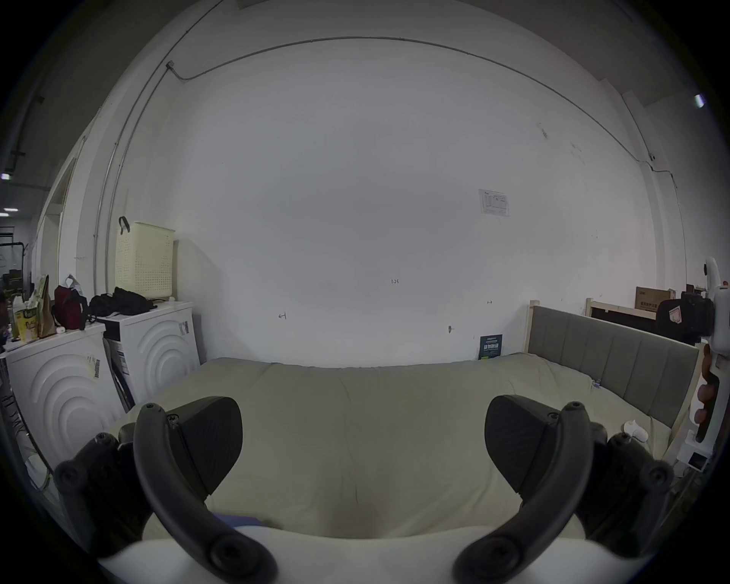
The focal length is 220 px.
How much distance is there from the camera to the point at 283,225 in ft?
3.761

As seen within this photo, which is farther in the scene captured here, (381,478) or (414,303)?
(414,303)

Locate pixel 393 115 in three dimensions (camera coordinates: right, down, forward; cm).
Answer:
(18.5, -115.1, 108.1)

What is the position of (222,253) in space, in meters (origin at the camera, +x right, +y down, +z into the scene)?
(-0.892, -0.245, 1.155)

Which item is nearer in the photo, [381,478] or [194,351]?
[381,478]

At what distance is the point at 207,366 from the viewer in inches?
37.85

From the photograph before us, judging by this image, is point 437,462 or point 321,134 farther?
point 321,134

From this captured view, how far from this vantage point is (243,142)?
108.4cm

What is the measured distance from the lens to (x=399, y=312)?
3.930 ft

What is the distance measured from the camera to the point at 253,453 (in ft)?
1.486

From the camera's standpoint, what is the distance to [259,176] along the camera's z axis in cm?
111.5

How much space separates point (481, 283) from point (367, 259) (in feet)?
2.334

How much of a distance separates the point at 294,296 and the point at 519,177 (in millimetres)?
1700

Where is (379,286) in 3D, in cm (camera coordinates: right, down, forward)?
(8.0, -3.5, 118.4)

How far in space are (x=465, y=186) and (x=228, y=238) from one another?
4.945 feet

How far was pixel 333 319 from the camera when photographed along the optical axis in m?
1.196

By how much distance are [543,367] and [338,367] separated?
3.852 feet

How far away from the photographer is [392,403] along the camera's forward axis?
0.764 metres

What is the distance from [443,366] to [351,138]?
1.439m

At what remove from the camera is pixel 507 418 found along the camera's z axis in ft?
0.211

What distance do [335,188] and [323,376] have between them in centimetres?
101.9
